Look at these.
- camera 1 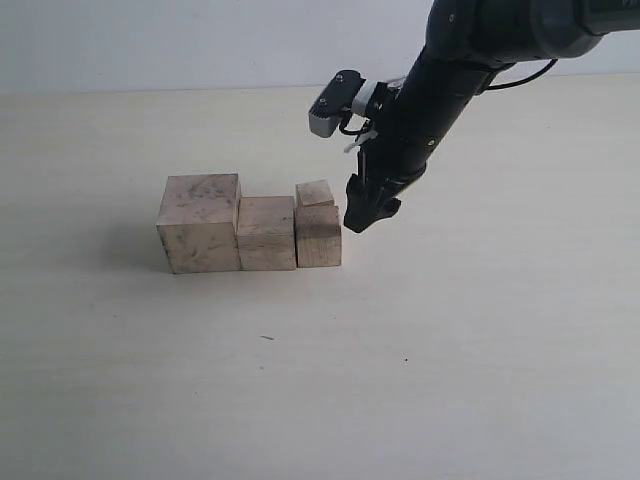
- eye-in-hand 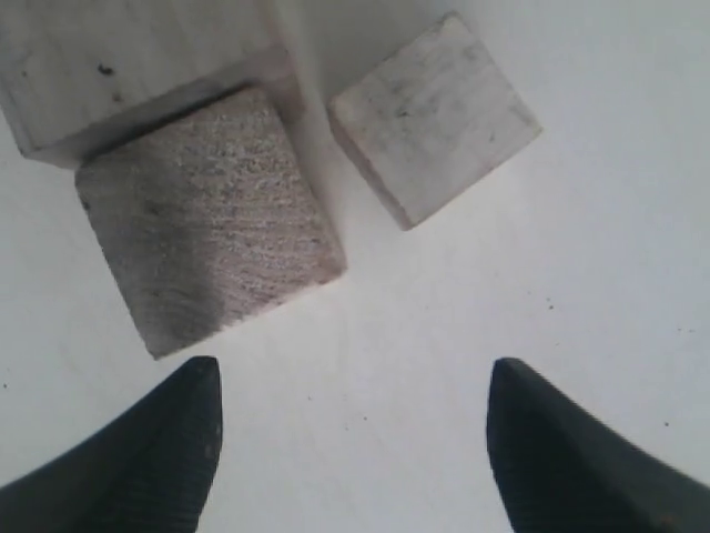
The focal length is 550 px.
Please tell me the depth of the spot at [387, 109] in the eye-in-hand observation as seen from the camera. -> 12.9 centimetres.
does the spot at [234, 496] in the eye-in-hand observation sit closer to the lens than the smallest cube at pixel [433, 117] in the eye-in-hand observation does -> Nope.
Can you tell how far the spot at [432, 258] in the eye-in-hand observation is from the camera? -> 17.0 centimetres.
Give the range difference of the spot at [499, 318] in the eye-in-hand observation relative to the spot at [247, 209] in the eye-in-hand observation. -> 5.2 centimetres.
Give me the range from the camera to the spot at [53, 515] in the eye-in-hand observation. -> 6.3 centimetres.
